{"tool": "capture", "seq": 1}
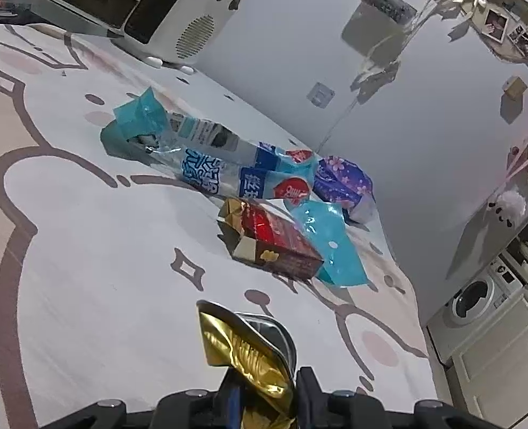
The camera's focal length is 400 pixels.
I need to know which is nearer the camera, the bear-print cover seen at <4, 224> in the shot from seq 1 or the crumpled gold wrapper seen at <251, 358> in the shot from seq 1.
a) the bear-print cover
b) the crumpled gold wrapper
b) the crumpled gold wrapper
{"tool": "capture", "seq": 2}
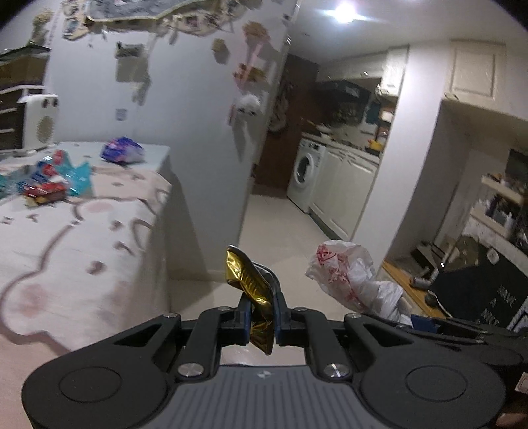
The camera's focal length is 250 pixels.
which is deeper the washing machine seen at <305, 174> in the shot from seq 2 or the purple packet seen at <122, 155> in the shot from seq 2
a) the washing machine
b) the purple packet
a) the washing machine
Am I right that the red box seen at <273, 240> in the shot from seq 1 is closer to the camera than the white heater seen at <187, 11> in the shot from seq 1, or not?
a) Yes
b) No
a) Yes
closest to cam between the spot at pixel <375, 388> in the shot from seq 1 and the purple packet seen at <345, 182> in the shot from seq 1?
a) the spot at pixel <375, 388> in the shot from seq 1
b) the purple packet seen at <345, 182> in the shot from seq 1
a) the spot at pixel <375, 388> in the shot from seq 1
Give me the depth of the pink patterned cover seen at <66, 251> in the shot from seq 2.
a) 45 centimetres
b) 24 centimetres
b) 24 centimetres
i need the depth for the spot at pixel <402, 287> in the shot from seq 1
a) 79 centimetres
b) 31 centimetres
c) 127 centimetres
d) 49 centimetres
d) 49 centimetres
